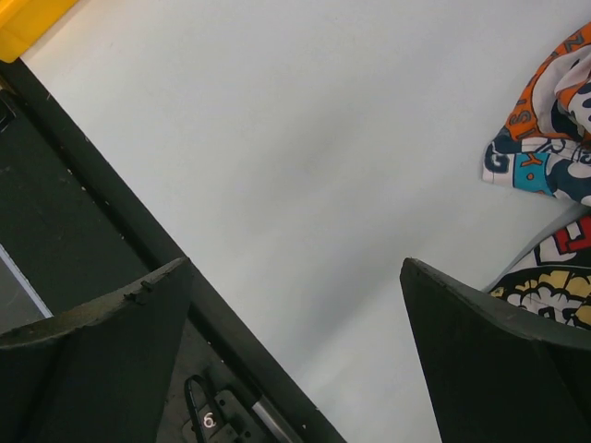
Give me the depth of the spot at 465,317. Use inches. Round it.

roughly 4 inches

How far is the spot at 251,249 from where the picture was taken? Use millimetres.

roughly 389 millimetres

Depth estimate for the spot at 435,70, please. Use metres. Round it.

roughly 0.38 metres

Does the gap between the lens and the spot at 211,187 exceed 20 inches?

no

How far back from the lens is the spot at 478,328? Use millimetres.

roughly 87 millimetres

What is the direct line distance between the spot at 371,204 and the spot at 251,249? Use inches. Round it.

roughly 5 inches

